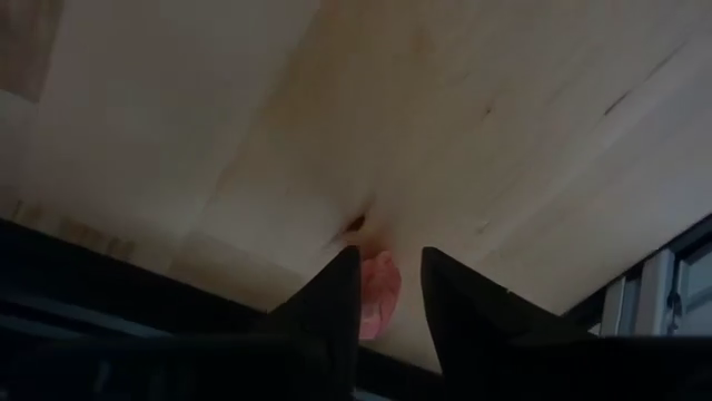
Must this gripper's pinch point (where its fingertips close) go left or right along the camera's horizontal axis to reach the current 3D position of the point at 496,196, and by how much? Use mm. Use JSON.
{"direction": "right", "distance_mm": 34}

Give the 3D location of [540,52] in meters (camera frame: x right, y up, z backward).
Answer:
(0.045, 0.038, -0.089)

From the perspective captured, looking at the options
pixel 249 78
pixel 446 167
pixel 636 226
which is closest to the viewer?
pixel 249 78

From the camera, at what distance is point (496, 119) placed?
99mm

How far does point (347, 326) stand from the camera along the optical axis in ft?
0.244

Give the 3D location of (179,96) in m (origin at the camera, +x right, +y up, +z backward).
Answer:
(-0.044, 0.027, -0.088)

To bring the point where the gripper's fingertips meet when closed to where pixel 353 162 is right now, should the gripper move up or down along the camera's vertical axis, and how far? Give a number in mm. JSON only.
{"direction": "up", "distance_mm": 31}

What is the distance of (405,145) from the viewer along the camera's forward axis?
102 millimetres

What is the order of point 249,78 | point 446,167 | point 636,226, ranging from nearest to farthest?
point 249,78, point 446,167, point 636,226

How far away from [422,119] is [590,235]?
0.081 metres

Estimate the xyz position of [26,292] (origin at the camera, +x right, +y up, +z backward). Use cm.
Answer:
(-9.7, -2.6, -10.4)

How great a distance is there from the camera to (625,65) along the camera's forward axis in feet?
0.303

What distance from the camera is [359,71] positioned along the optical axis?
89 millimetres

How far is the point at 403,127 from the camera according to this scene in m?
0.099

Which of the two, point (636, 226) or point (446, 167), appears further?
point (636, 226)

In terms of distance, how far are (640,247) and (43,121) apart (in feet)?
0.641

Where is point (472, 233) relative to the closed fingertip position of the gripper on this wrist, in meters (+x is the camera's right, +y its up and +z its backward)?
(0.029, 0.009, -0.015)

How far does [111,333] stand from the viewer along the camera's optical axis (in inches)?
4.57

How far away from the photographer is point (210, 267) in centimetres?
12.4

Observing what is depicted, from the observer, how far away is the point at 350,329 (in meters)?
0.080

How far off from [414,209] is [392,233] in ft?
0.037

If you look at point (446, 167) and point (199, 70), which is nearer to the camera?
point (199, 70)

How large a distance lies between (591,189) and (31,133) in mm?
162

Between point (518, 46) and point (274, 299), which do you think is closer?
point (518, 46)

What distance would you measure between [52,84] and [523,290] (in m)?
0.165

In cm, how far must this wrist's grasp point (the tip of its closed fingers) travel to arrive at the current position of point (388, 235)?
1.4
